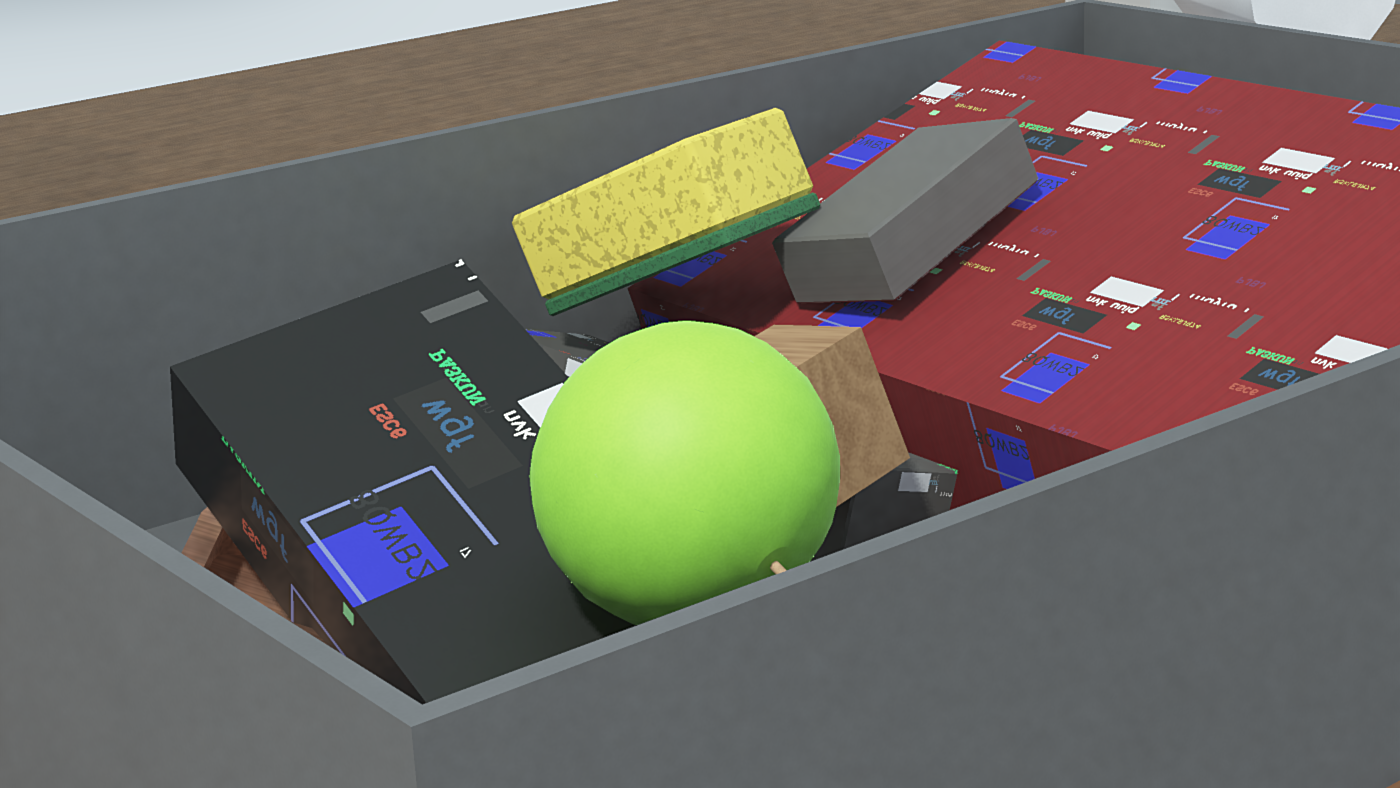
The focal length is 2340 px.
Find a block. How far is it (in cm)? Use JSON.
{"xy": [905, 212], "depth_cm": 78.3}
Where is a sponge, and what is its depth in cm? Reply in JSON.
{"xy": [665, 210], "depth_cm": 78.2}
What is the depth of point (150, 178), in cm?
464.8
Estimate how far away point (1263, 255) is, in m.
0.758
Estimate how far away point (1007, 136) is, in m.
0.818
